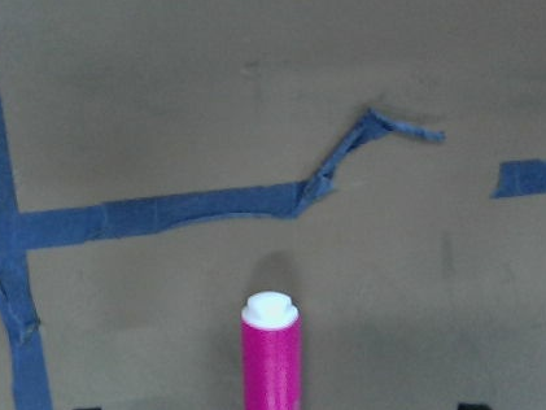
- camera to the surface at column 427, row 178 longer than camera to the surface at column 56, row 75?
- yes
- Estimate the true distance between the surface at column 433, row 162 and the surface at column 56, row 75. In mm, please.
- 103 mm
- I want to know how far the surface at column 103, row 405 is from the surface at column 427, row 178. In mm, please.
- 111 mm
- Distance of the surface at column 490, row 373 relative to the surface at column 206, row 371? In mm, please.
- 86 mm
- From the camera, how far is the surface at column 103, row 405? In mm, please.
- 167 mm
